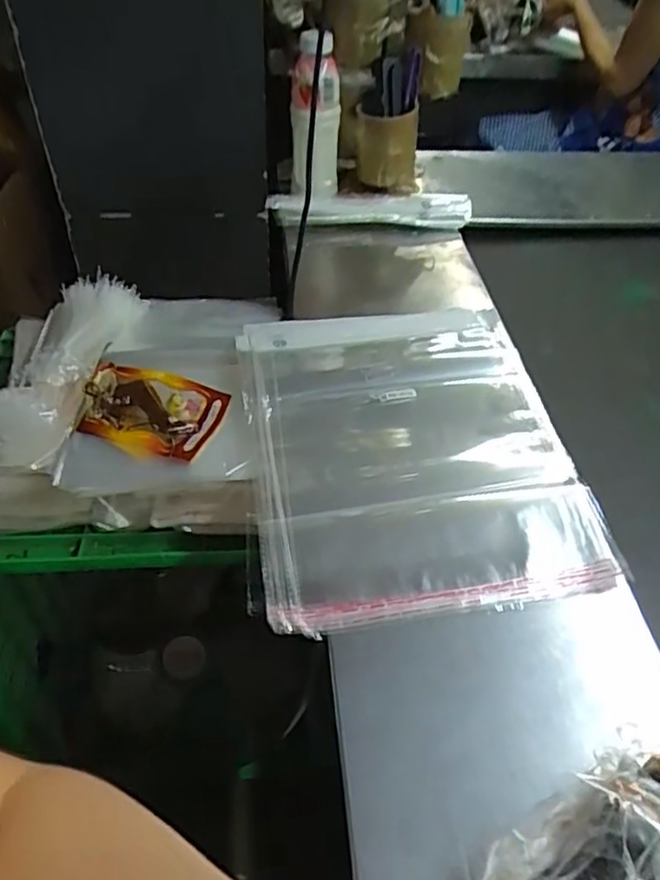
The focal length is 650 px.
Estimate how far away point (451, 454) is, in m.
0.590
